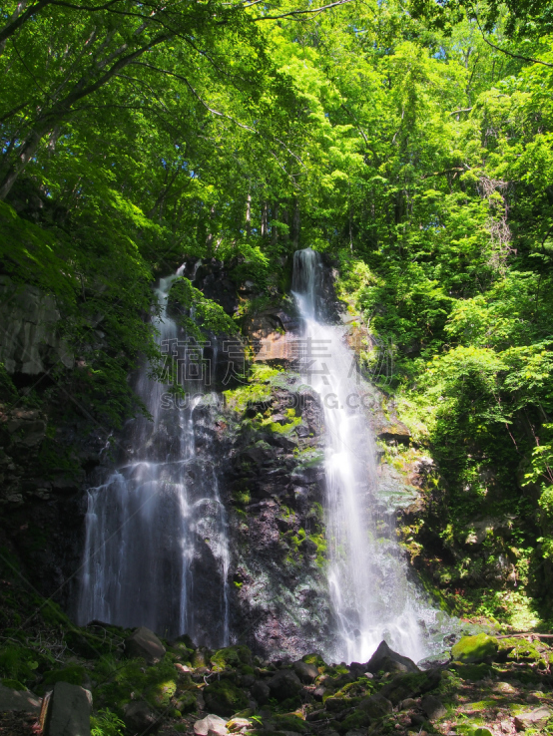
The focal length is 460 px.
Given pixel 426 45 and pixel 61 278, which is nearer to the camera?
pixel 61 278

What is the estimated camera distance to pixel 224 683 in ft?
18.4

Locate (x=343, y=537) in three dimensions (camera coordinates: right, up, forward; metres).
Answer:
(1.61, -4.04, 11.03)

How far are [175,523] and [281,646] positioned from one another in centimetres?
337

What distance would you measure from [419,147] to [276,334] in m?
9.97

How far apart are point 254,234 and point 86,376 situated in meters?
11.7

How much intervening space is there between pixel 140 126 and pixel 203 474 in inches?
300

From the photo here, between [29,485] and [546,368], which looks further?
[546,368]

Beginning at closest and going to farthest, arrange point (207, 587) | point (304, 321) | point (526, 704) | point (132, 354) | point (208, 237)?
point (526, 704)
point (207, 587)
point (132, 354)
point (304, 321)
point (208, 237)

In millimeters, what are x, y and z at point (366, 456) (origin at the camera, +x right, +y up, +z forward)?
(2424, -2375, 12432)

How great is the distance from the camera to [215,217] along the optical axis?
17.0m

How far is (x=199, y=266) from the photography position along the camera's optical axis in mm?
15810

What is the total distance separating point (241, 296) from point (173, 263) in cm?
268

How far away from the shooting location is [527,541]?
37.3 ft

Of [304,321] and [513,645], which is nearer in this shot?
[513,645]

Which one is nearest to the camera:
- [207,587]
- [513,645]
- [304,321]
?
[513,645]

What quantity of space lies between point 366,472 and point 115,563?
251 inches

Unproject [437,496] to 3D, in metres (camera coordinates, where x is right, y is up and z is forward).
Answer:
(4.18, -3.33, 11.99)

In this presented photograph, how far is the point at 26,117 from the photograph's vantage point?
7194 mm

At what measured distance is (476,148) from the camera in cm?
1680

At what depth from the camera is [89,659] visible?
5.88 meters

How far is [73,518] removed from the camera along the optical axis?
9.28 metres

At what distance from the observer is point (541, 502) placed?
10141 mm
